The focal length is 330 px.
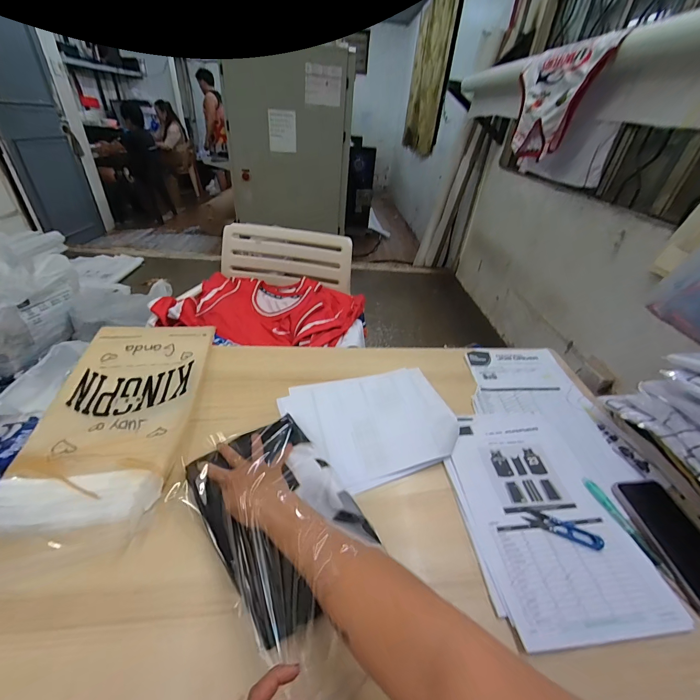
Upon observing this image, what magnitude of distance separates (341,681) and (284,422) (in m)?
0.324

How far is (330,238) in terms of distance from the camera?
102.9 cm

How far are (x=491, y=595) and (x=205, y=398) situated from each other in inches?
20.60

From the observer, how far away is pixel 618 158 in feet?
4.843

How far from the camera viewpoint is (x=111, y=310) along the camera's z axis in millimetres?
1596

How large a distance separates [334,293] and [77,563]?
2.712 feet

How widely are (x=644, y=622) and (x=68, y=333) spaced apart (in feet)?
7.098

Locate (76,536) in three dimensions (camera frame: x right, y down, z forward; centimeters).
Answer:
(-34.7, 23.7, 41.5)

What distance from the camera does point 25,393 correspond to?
4.381 feet

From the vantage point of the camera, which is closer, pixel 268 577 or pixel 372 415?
pixel 268 577

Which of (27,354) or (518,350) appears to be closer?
(518,350)

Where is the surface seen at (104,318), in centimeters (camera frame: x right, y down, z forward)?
(-120.7, -15.3, 160.7)

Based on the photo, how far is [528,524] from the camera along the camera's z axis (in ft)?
1.530

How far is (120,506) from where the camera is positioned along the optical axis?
440mm

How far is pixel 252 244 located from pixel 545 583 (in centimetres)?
108.1

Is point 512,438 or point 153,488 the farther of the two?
point 512,438

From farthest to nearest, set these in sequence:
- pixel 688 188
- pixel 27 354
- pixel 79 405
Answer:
pixel 27 354 > pixel 688 188 > pixel 79 405

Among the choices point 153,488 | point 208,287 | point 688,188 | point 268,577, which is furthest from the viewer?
point 688,188

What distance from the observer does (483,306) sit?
256.1 centimetres

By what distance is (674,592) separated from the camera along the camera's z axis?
0.415m

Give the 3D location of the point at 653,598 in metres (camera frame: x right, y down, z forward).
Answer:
(0.376, 0.308, 0.405)

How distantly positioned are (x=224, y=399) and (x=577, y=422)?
2.167 feet

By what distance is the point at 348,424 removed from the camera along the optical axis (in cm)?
58.6
